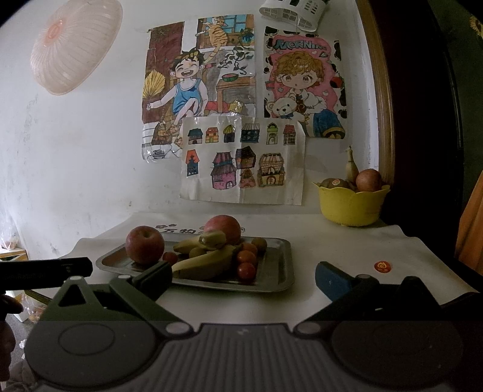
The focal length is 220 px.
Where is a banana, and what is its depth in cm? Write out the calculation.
Pixel: (203, 267)
Edges: (204, 254), (212, 277)
Size in the image = √((212 - 204)² + (277 - 254)²) = 24 px
Actual size ≈ 3.3 cm
Distance from the camera = focal length × actual size / size in the image = 220 × 3.3 / 24 = 30.2 cm
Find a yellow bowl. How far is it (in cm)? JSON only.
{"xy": [346, 207], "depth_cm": 48.3}
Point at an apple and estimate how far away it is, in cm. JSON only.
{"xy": [145, 242], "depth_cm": 31.8}
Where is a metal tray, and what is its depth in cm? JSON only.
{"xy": [274, 276], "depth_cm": 30.2}
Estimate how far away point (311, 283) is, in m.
0.28
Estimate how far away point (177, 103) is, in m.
0.63
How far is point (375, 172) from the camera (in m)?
0.44
